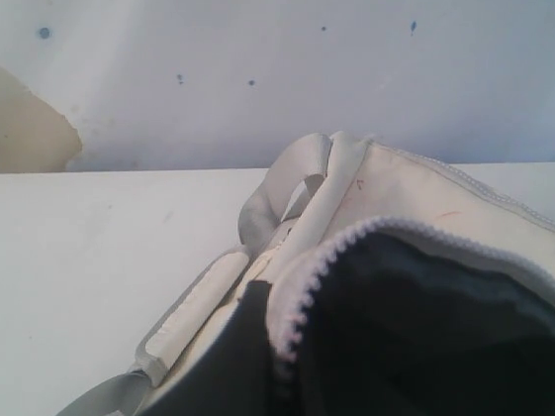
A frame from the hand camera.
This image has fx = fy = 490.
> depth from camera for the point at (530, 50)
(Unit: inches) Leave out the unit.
19.9
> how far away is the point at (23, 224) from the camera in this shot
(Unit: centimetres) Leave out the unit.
41.9
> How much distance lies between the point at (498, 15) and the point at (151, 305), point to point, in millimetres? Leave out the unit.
413
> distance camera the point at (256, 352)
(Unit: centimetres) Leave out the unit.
8.4
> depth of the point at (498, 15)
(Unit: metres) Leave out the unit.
0.465
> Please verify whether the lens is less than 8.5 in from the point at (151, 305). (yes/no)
no
